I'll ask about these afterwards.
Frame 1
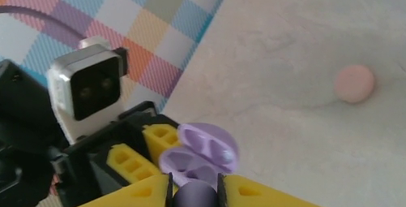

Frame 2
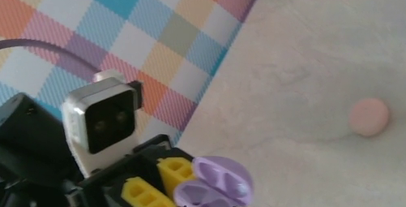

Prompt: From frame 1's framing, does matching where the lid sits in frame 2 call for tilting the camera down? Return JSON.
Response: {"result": "no"}

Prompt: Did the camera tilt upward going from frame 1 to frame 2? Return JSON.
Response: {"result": "yes"}

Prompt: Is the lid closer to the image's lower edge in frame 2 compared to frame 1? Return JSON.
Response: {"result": "yes"}

